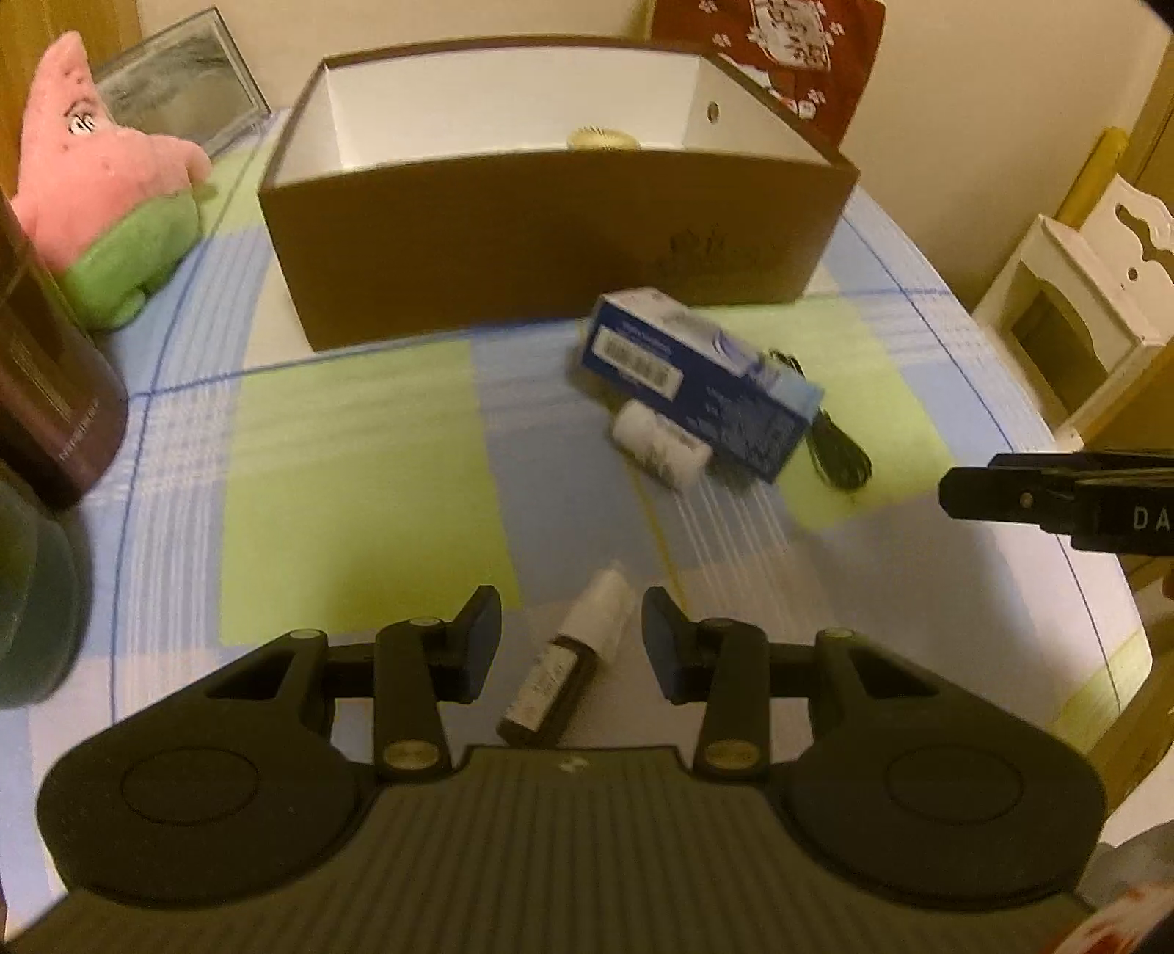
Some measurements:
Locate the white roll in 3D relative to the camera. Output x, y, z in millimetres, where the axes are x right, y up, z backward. (43, 10, -266)
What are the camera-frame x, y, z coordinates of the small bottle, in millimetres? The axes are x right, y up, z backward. (0, -80, -205)
